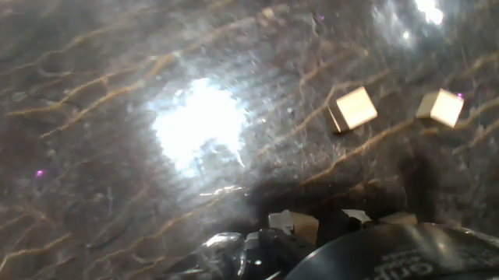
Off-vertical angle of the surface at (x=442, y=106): 88 degrees
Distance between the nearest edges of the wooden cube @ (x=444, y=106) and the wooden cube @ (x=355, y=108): 1 in
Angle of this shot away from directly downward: 1 degree
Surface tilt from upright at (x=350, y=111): 86 degrees
